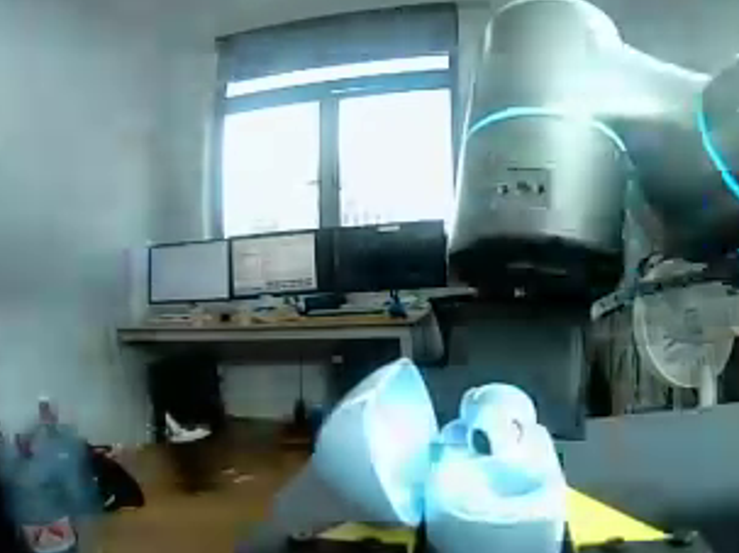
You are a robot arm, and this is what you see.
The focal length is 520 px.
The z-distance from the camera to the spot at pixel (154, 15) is 2.78 m.
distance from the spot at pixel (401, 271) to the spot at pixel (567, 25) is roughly 2.34 m
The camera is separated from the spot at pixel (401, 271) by 2.60 m.
